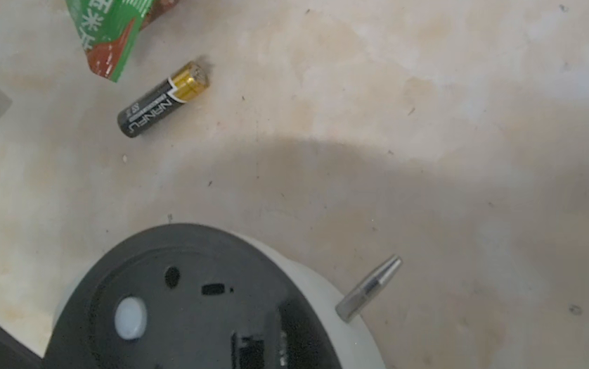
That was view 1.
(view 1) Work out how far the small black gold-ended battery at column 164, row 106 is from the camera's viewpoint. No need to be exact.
~0.22 m
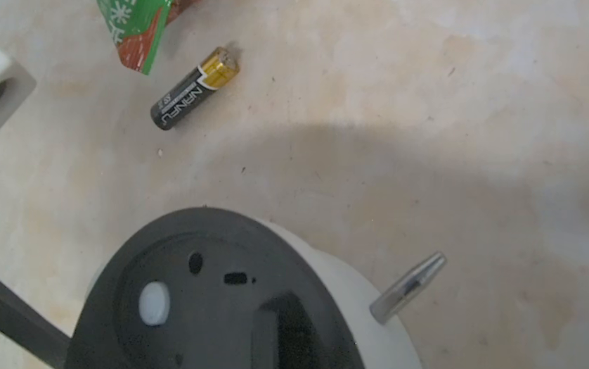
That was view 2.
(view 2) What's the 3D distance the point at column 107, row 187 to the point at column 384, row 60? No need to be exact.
~0.17 m
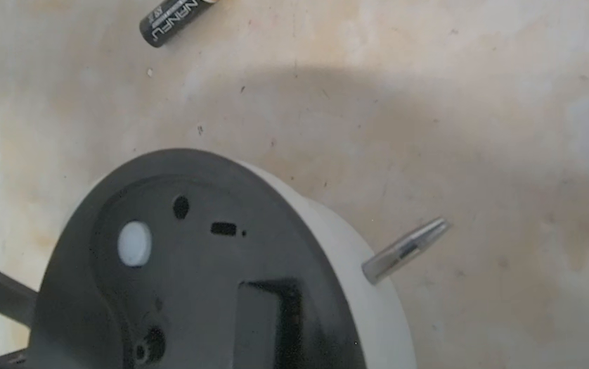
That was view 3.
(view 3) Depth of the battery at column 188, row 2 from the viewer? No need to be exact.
~0.19 m
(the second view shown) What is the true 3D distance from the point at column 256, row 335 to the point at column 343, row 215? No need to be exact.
~0.06 m
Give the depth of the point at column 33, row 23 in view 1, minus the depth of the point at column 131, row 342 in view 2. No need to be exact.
0.15 m
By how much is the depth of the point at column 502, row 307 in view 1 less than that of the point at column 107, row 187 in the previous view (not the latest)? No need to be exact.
0.11 m
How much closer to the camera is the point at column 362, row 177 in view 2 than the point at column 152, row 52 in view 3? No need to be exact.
0.05 m
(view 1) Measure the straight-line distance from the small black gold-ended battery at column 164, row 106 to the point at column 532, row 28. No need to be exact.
~0.15 m
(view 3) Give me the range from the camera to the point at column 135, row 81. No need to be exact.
~0.22 m
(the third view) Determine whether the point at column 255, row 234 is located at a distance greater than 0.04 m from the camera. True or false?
true
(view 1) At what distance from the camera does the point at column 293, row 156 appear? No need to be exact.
~0.19 m
